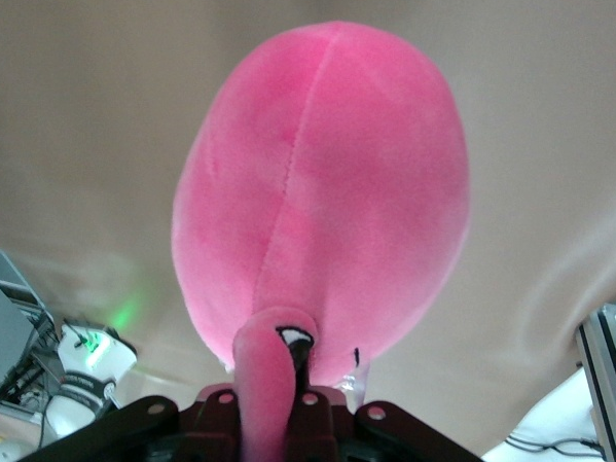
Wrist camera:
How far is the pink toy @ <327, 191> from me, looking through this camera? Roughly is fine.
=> 6 inches.
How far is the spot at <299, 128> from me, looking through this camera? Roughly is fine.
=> 6 inches.
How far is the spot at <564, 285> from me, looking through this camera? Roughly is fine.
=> 22 inches.
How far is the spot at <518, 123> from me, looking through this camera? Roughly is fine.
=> 16 inches.
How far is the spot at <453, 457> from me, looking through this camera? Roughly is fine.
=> 4 inches.
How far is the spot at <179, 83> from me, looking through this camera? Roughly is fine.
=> 19 inches.
